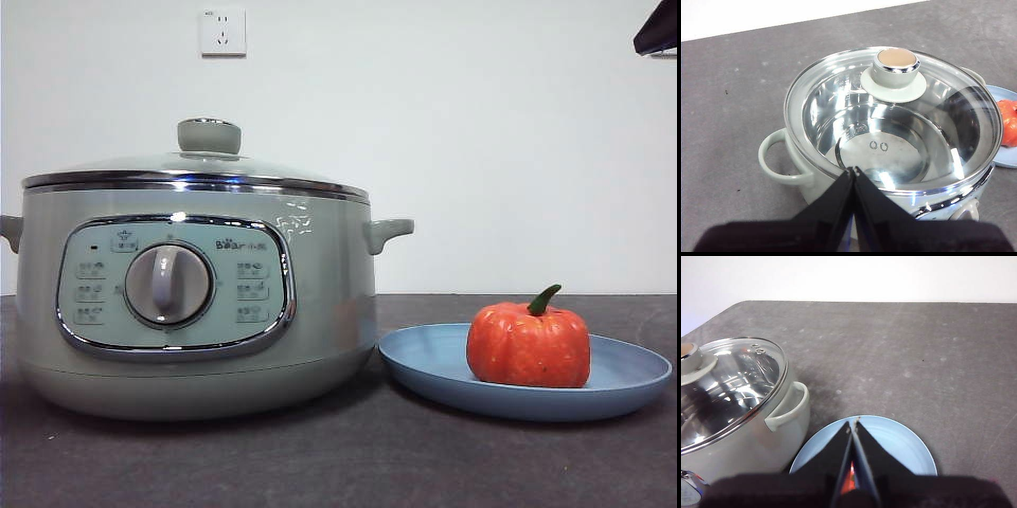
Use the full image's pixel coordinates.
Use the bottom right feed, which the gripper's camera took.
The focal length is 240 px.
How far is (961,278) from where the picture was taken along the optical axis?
0.64 meters

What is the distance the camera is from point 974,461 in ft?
1.09

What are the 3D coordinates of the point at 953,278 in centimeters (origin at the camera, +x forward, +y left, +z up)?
(64.8, -28.2, 28.3)

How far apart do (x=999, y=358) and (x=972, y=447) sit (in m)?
0.23

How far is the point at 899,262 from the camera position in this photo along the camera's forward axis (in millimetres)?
677

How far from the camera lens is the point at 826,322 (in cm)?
72.2

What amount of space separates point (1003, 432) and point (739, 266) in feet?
3.18

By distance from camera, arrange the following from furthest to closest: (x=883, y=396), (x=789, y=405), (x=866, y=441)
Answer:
(x=883, y=396)
(x=789, y=405)
(x=866, y=441)

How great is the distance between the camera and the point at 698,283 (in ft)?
3.32

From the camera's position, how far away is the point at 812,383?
51.6 cm

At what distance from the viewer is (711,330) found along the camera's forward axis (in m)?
0.81

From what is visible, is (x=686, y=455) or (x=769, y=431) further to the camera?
(x=769, y=431)

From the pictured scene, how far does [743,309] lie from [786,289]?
0.625 ft

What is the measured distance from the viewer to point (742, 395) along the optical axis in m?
0.45

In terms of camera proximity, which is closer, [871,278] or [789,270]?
[871,278]

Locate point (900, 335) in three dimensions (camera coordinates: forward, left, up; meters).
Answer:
(0.599, -0.128, 0.116)

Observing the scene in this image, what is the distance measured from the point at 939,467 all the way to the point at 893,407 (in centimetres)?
12.8
